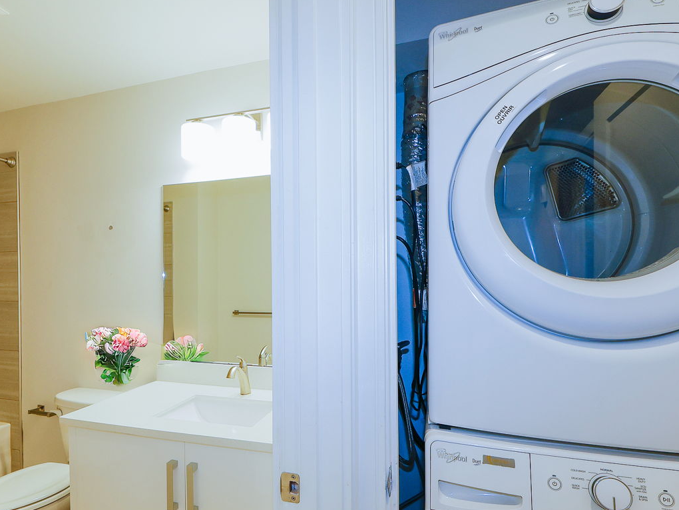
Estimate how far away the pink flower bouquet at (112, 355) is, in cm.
204.1
